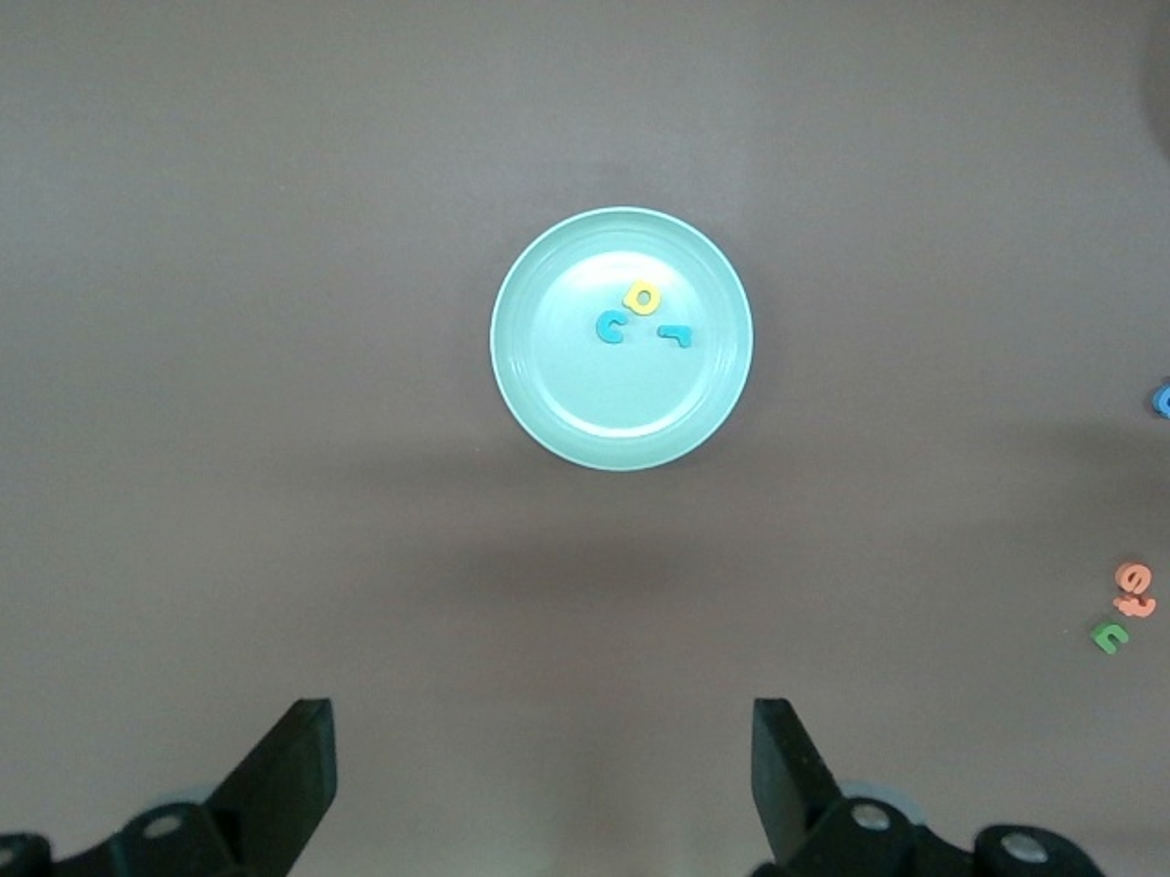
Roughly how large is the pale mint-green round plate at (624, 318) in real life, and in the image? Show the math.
Real size ≈ 19.6 cm
Edge pixels: (529, 432), (714, 247)
Apparent size = √((714 − 529)² + (432 − 247)²) = 262 px
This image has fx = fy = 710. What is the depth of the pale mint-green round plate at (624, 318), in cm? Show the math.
Distance = focal length × real size / apparent size = 710 × 19.6 / 262 = 53.1 cm
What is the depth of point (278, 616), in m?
0.598
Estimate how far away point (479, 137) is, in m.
0.526
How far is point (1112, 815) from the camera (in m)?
0.648
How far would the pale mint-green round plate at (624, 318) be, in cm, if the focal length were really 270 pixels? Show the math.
Distance = focal length × real size / apparent size = 270 × 19.6 / 262 = 20.2 cm
